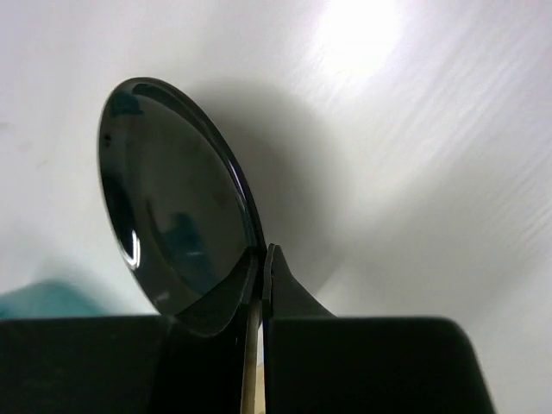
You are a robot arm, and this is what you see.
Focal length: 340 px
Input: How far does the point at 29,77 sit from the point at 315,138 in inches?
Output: 9.3
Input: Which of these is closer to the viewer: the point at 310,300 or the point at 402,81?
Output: point at 310,300
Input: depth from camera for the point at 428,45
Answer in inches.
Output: 6.1
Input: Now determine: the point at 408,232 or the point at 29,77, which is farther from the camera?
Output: point at 29,77
